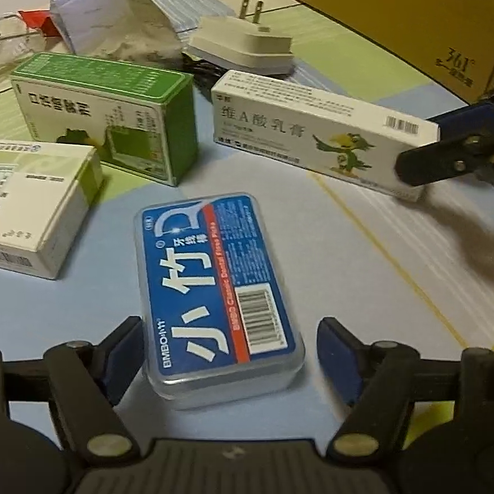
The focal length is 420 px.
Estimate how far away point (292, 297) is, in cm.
18.6
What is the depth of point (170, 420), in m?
0.151
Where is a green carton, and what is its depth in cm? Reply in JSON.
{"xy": [112, 116], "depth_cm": 20.5}
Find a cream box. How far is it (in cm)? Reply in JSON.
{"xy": [322, 133], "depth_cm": 21.5}
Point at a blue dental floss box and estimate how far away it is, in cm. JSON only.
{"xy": [219, 291], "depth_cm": 14.7}
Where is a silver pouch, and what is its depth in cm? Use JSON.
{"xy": [112, 14], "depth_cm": 27.2}
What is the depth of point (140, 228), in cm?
16.6
